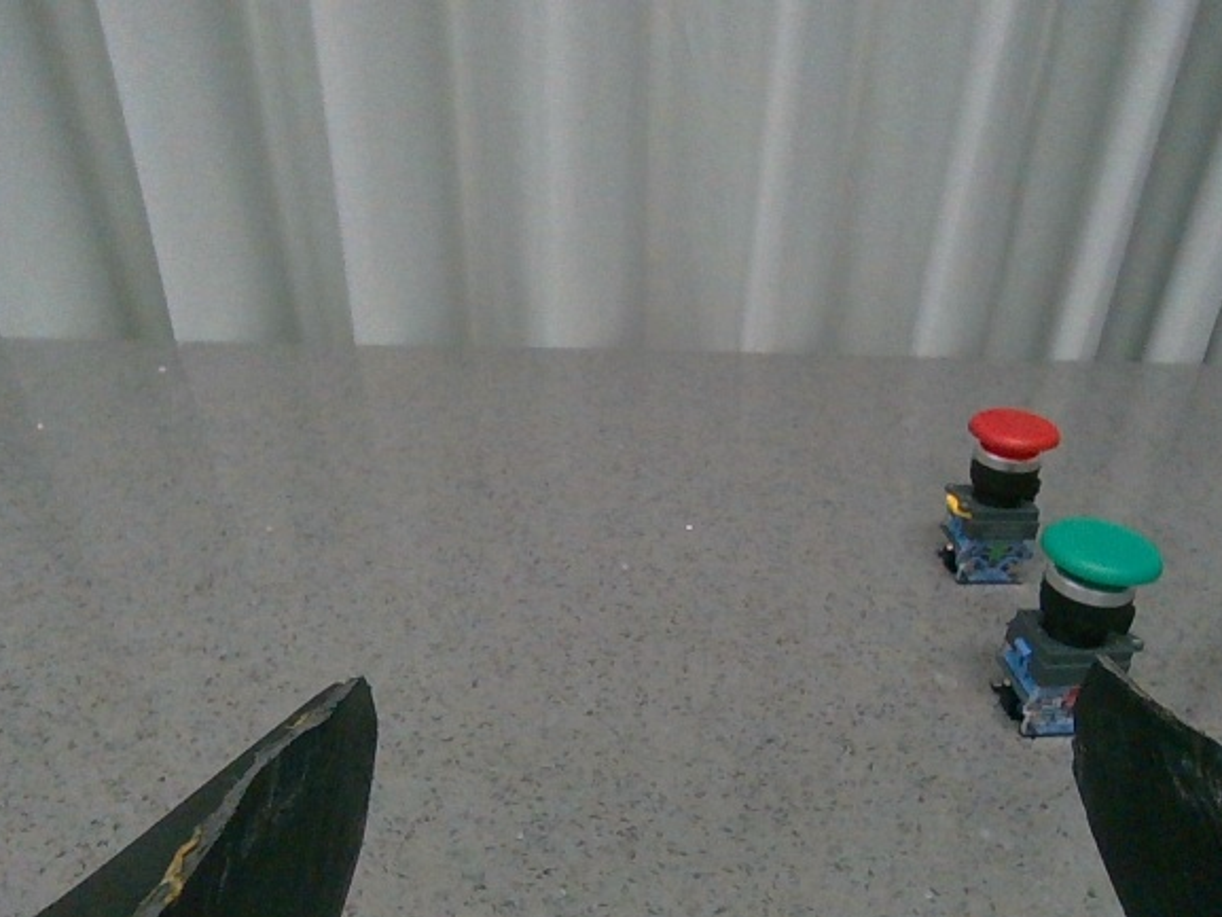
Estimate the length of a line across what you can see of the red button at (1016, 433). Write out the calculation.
Actual span ≈ 3.6 cm
Edge pixels: (973, 433), (1057, 433)
Span in pixels = 1057 - 973 = 84 px
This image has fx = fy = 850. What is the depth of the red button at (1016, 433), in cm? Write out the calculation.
Distance = focal length · actual span / span in pixels = 850 · 3.6 / 84 = 36.4 cm
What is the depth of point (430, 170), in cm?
64.9
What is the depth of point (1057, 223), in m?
0.659
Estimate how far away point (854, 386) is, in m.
0.639
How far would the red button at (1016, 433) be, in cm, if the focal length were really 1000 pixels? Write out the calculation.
Distance = focal length · actual span / span in pixels = 1000 · 3.6 / 84 = 42.9 cm
